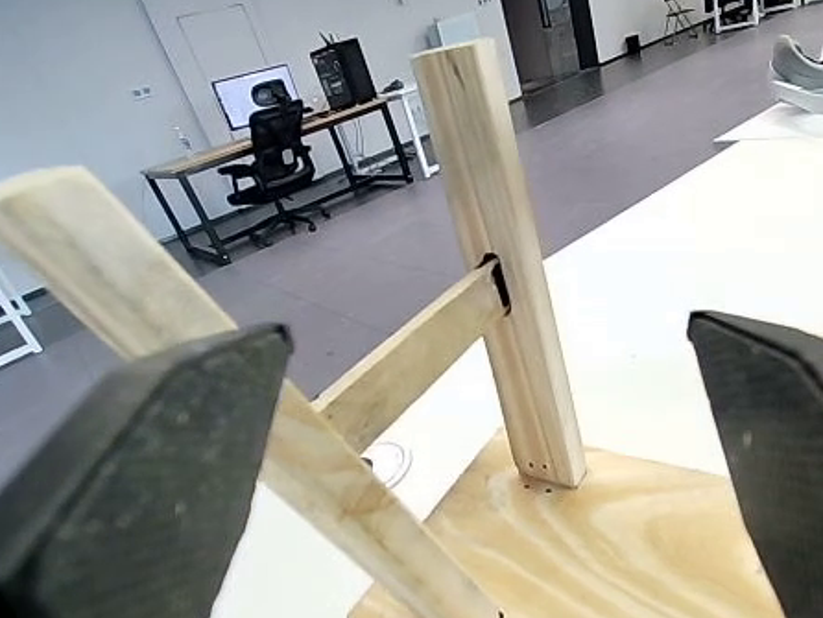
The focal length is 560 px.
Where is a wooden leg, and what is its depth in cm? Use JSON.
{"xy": [460, 80], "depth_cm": 20.0}
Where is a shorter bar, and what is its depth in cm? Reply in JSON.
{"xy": [386, 382], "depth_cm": 19.1}
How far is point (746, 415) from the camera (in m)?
0.081
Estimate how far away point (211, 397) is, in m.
0.074
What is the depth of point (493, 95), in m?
0.200
